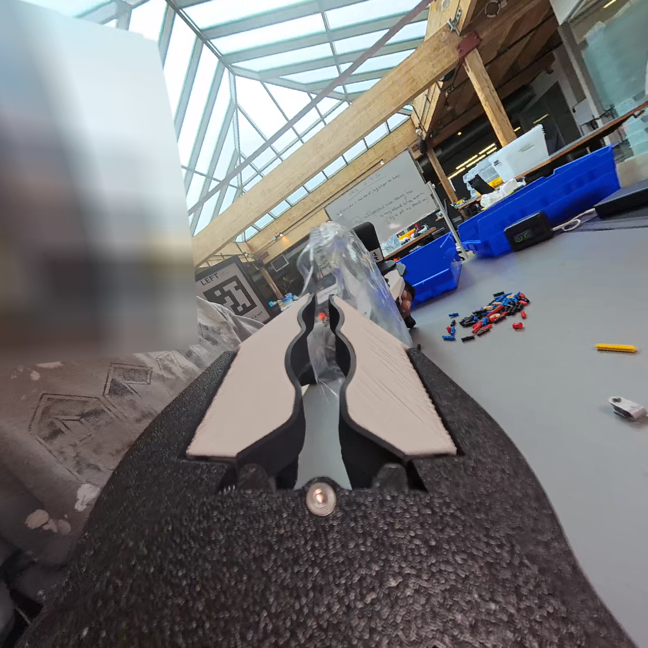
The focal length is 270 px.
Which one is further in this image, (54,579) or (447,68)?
(447,68)

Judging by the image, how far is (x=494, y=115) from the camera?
455.4 centimetres

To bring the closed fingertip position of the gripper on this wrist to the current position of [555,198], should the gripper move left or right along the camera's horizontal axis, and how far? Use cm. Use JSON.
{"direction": "right", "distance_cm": 52.5}

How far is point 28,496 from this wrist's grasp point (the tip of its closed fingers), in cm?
30.8

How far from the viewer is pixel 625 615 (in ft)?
0.329

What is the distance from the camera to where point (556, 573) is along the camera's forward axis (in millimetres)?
46

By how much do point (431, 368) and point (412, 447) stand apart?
31 millimetres

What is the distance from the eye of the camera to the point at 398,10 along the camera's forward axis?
4.952m

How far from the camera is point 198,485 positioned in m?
0.057

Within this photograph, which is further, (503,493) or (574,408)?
(574,408)

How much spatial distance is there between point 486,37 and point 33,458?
6.920m

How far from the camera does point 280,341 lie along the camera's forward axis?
99mm

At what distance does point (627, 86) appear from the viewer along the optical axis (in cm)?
396.5

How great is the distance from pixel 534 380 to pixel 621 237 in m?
0.344

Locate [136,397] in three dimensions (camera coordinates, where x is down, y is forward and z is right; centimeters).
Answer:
(8.5, 31.4, -21.7)

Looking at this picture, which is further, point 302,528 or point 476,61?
point 476,61

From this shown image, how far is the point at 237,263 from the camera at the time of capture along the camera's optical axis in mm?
1095

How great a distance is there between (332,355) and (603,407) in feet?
0.591

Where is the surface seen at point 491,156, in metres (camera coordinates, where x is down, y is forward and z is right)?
(-2.411, 3.920, 2.421)

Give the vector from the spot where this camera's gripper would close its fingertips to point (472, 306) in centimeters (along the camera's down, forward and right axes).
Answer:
(-1.6, 31.4, 25.5)

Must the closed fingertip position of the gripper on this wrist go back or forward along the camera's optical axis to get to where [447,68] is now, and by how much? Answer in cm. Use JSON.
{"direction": "forward", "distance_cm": 442.1}

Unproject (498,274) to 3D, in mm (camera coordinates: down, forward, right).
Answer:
(-98, 544, 349)

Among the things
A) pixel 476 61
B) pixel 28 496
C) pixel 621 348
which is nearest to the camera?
pixel 621 348

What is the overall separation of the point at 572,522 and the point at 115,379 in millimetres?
403

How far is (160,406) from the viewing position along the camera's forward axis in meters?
0.326

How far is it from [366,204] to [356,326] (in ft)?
9.051

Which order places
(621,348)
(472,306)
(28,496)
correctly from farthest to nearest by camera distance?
(472,306)
(28,496)
(621,348)
